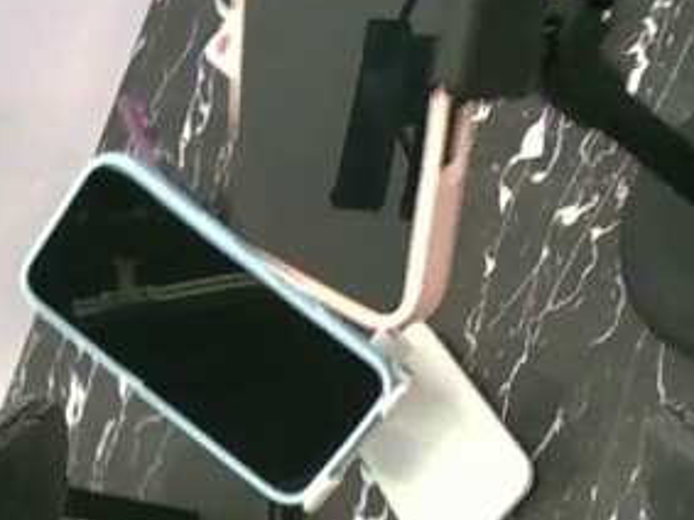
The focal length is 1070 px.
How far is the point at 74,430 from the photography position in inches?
27.84

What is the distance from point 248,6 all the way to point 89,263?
192mm

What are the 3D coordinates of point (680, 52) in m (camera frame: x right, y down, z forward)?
(0.146, -0.090, 0.461)

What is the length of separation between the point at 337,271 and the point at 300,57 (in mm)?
52

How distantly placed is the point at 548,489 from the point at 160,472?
270mm

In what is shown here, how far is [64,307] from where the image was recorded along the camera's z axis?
0.439 metres

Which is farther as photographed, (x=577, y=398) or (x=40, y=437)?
(x=577, y=398)

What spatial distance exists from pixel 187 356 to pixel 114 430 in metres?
0.266

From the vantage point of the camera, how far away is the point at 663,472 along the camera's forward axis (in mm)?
135

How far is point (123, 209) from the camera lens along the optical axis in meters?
0.427

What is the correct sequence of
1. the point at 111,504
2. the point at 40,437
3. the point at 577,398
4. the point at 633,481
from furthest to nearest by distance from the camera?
1. the point at 111,504
2. the point at 577,398
3. the point at 633,481
4. the point at 40,437

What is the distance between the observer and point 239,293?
1.385 feet

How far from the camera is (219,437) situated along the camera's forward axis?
435mm

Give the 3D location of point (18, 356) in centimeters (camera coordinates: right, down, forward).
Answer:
(-24.2, 7.2, 79.9)

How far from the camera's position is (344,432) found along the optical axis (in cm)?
42.2

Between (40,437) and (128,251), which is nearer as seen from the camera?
(40,437)

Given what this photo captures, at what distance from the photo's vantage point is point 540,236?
18.92 inches

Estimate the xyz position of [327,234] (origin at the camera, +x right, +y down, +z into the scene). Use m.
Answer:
(-0.004, -0.006, 0.265)

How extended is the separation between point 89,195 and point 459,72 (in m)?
0.244

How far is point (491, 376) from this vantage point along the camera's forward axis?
0.473 m

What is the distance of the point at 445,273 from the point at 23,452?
0.133 metres

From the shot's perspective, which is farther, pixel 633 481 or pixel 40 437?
pixel 633 481

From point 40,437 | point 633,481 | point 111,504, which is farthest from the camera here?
point 111,504
